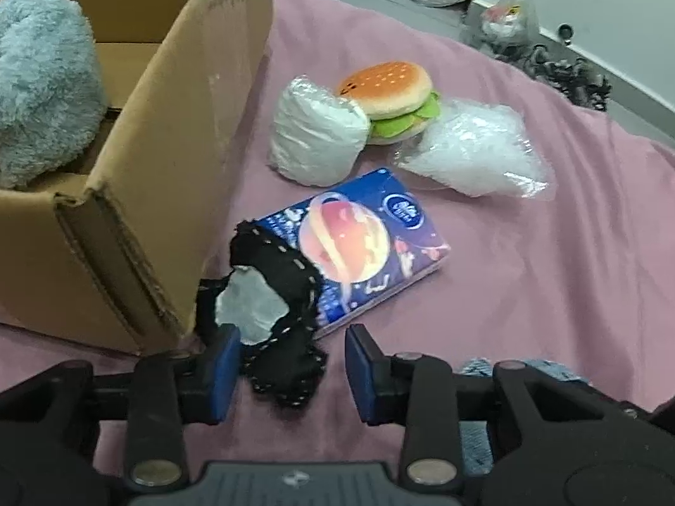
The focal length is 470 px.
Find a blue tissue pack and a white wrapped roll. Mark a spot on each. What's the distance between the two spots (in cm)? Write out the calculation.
Blue tissue pack: pixel (362, 250), depth ≈ 18.0 cm
White wrapped roll: pixel (317, 130), depth ≈ 19.8 cm
Gap in the image plane ≈ 5.3 cm
Depth gap = 19.8 − 18.0 = 1.8 cm
Total distance = √(gap in the image plane² + depth gap²) = √(5.3² + 1.8²) = 5.6 cm
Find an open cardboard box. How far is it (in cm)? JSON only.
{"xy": [197, 67], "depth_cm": 12.9}
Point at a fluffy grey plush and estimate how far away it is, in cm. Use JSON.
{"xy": [21, 85], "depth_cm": 15.3}
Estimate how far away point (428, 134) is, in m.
0.209
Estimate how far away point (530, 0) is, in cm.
88.4
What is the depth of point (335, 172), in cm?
20.9
